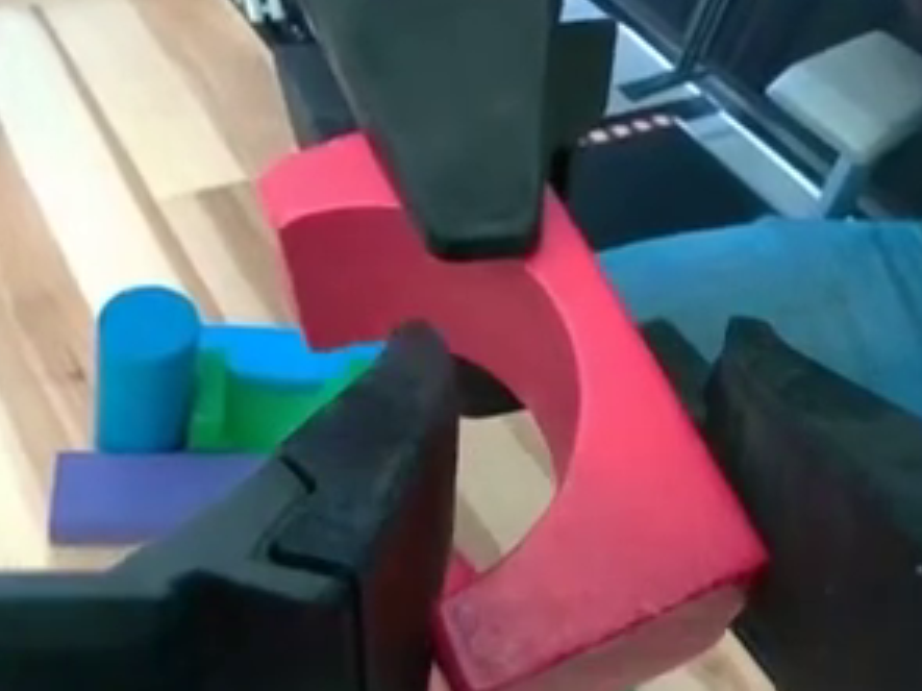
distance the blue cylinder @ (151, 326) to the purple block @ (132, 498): 53 millimeters.
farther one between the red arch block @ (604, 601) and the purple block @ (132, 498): The purple block.
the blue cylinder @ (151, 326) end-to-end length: 52 millimeters.
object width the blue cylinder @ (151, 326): 27 millimeters.
